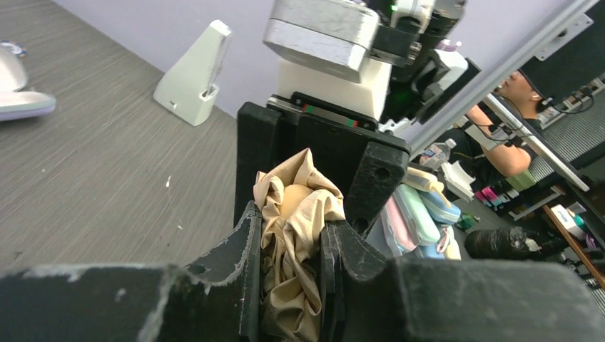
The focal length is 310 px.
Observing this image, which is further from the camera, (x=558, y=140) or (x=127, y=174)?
(x=558, y=140)

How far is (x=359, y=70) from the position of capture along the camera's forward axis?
123 mm

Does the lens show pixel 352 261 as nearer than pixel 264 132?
Yes

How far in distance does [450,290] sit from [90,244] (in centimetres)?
46.5

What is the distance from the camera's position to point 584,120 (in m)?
3.882

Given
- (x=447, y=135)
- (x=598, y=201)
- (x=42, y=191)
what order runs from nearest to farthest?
(x=42, y=191), (x=447, y=135), (x=598, y=201)

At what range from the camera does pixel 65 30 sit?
605 millimetres

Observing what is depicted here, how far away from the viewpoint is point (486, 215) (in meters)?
3.922

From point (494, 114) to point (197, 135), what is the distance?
75.6cm

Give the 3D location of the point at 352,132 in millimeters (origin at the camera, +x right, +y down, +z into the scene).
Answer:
(26, -20, 159)

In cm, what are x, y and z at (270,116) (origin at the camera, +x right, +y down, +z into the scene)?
(-1.6, -2.9, 16.0)

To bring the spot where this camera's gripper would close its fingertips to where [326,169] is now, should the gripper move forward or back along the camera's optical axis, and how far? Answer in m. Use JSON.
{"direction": "forward", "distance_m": 0.029}

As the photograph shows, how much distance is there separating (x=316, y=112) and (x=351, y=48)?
2.06 inches

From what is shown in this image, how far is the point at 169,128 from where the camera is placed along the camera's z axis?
0.601 m

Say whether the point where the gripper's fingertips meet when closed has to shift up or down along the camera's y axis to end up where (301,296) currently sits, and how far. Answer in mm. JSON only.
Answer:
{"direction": "down", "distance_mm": 26}

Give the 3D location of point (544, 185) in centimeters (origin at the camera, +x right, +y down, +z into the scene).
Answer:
(317.6, 18.1, 400.8)

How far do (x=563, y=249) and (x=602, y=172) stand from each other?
74.93 inches

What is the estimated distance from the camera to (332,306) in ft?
0.262

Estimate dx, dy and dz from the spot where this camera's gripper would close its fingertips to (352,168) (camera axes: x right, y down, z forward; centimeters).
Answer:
(3.1, -2.0, 2.3)

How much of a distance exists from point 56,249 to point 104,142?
0.633ft

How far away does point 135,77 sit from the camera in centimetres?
64.0

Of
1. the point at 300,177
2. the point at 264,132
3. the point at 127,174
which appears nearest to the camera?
the point at 300,177

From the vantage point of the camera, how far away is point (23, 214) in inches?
14.46

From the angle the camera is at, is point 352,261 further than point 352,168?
No

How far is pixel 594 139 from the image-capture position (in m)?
3.757

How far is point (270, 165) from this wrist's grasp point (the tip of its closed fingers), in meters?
0.034

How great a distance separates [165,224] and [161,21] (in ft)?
1.575
